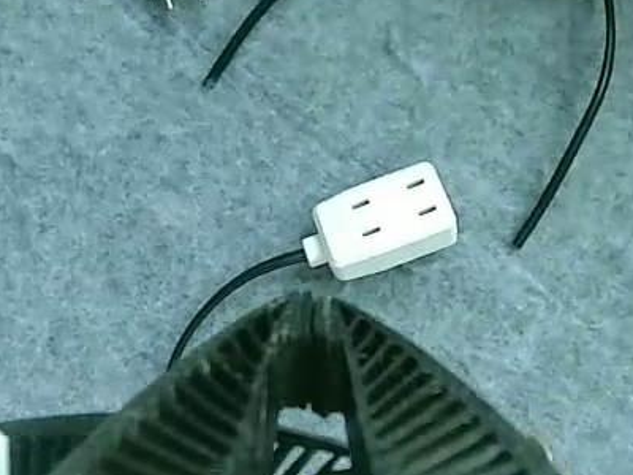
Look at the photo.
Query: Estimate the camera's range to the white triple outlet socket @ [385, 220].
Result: around 25.3 cm
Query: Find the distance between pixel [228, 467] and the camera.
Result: around 8.7 cm
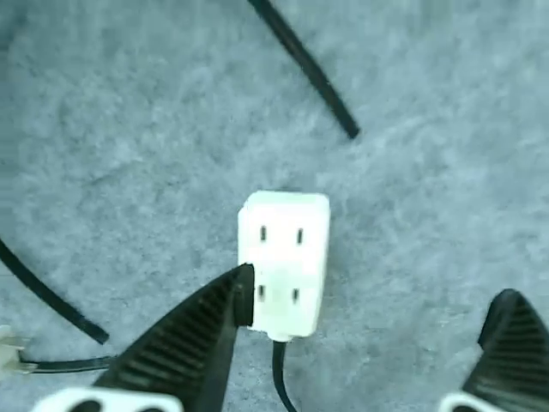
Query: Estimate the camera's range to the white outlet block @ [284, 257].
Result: around 12.8 cm
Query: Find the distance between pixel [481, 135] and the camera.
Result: around 13.0 cm
